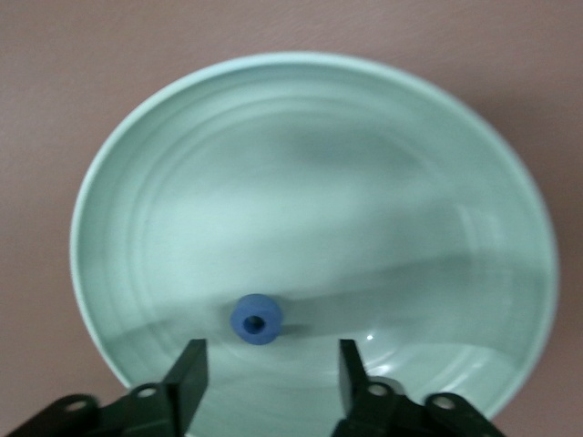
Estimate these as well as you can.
Tell me the sideways offset of the pale green plate at (326, 184) relative to the end effector.

The lateral shift required before the jaws line up with the pale green plate at (326, 184) is 0.024 m to the right.

Give me the range from the camera to the pale green plate at (326, 184).

Seen from the camera, the pale green plate at (326, 184) lies at a depth of 0.148 m.

